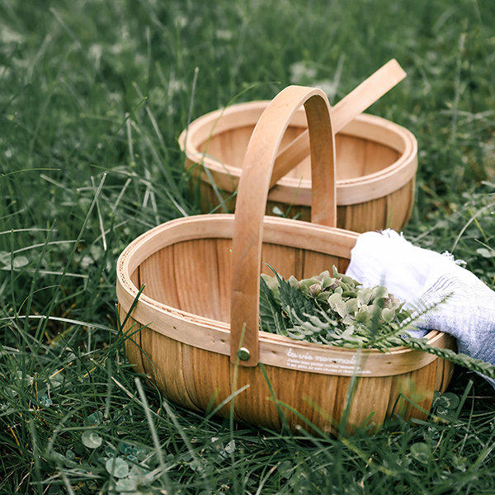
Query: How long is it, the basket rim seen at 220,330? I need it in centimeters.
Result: I'd guess 26.6cm.
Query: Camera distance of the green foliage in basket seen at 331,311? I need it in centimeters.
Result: About 79.4cm from the camera.
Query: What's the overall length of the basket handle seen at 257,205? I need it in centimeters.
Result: I'd guess 21.6cm.
